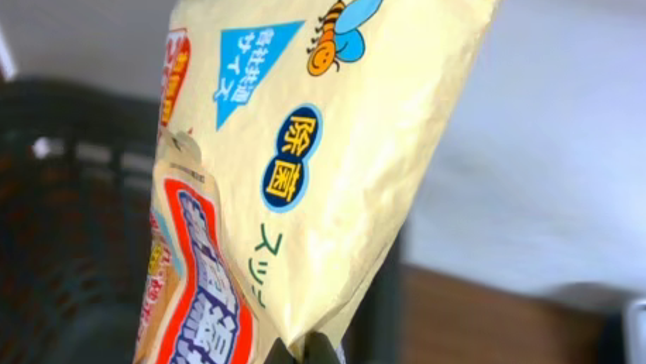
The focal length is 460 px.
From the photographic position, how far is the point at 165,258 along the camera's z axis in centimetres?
14.3

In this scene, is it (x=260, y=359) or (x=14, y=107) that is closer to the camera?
(x=260, y=359)

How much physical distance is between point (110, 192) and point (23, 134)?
0.08m

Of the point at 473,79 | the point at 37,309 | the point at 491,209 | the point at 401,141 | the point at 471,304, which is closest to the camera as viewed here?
the point at 401,141

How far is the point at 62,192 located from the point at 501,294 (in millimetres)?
514

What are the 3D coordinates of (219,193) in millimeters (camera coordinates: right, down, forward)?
(-25, 3, 110)

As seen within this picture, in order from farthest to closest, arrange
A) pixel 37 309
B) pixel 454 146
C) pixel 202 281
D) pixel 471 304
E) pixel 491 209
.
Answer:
1. pixel 471 304
2. pixel 491 209
3. pixel 454 146
4. pixel 37 309
5. pixel 202 281

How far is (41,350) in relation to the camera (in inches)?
15.08

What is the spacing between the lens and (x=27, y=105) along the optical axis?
1.056ft

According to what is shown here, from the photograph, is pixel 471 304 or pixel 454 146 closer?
pixel 454 146

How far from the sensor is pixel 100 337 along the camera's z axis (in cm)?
41.5

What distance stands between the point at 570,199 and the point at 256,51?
479mm

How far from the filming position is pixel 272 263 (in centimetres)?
9.5

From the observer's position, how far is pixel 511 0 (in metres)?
0.38

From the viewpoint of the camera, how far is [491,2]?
0.10 metres

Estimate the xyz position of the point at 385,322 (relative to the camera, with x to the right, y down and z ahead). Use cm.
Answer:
(3.2, 7.3, 23.6)

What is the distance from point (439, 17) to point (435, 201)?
1.521 ft

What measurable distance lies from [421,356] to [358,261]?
1.541ft

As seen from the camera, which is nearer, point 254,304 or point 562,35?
point 254,304

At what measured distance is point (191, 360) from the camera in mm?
122

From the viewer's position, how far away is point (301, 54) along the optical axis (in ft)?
0.35

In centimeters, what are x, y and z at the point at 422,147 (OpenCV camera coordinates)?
(2.0, -0.7, 9.5)

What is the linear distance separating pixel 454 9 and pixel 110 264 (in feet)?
1.32
